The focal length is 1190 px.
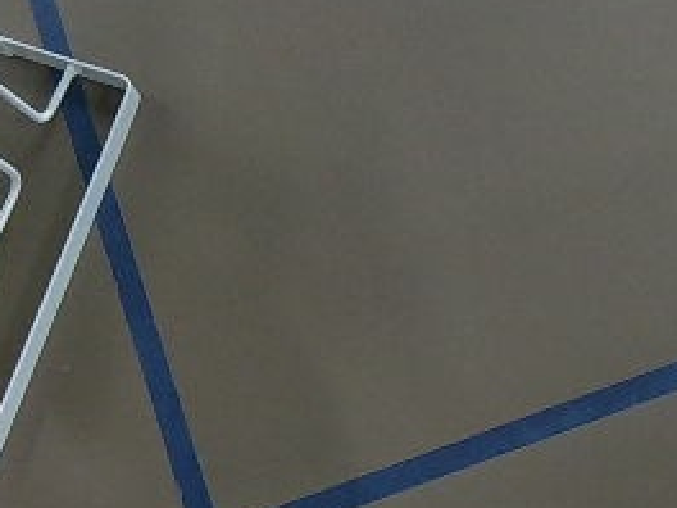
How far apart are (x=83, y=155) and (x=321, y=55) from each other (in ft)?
0.326

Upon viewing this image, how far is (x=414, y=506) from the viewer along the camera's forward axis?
0.421 m

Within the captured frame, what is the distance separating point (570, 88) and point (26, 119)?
210 millimetres

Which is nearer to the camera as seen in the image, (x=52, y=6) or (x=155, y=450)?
(x=155, y=450)

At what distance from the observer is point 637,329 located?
43.0 centimetres

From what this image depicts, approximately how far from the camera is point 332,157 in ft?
1.495

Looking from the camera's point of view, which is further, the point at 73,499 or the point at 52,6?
the point at 52,6

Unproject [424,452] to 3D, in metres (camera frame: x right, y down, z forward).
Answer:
(0.031, 0.071, 0.426)

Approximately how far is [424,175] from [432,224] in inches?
0.76

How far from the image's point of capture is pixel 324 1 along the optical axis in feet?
1.546

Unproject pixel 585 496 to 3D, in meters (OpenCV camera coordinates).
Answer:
(0.087, 0.086, 0.417)

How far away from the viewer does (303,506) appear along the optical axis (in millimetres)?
425

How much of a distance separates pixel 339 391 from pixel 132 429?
0.251 ft

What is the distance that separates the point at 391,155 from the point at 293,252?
5.3cm

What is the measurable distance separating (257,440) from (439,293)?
0.279 feet

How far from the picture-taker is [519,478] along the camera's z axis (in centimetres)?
42.0

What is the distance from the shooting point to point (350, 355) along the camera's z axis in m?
0.437

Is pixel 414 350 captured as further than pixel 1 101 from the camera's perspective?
No

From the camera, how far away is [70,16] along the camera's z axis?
0.479m

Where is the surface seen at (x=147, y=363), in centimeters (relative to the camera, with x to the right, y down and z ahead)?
(-7.0, 4.0, 44.3)

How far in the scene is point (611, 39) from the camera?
17.99 inches
